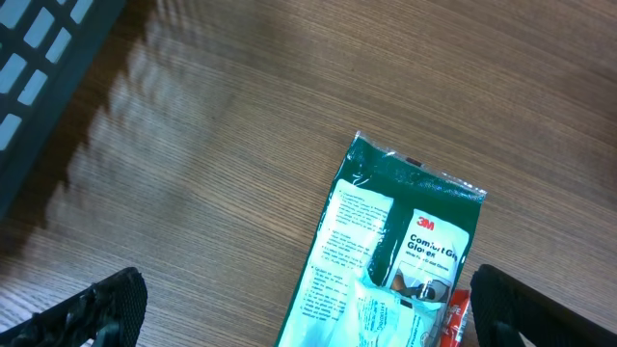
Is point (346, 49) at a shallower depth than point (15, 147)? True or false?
false
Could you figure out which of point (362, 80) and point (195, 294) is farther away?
point (362, 80)
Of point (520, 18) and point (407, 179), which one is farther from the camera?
point (520, 18)
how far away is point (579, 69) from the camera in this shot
around 0.329 metres
